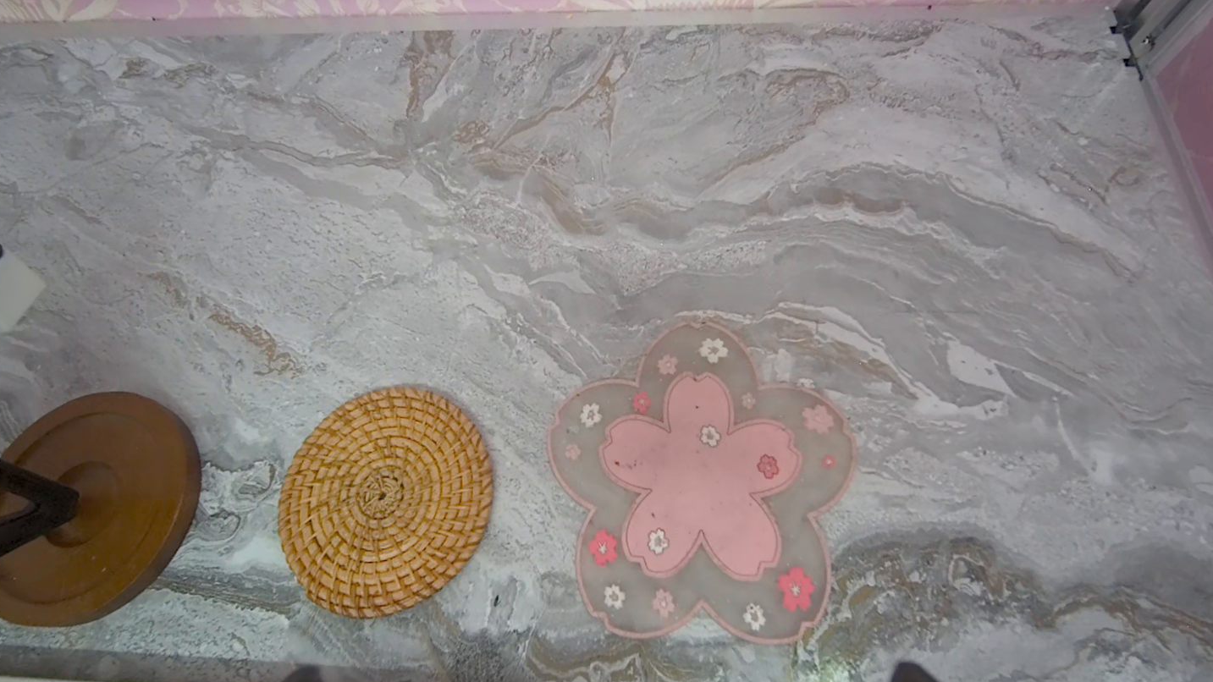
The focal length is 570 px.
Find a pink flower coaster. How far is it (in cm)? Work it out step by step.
Location: (707, 464)
Edges: (695, 613), (707, 323)
Span in pixels = sqrt((707 - 695)**2 + (613 - 323)**2) = 290 px
Real span ~ 13.9 cm
Depth = focal length * real span / span in pixels = 570 * 13.9 / 290 = 27.3 cm
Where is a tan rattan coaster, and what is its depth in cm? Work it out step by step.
Location: (390, 481)
Edges: (287, 557), (483, 445)
Span in pixels = sqrt((483 - 287)**2 + (557 - 445)**2) = 226 px
Real span ~ 10.7 cm
Depth = focal length * real span / span in pixels = 570 * 10.7 / 226 = 27.0 cm
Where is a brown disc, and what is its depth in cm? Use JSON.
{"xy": [108, 442], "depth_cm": 30.0}
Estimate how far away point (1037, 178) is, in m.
0.343
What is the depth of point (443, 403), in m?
0.304
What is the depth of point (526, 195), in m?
0.357
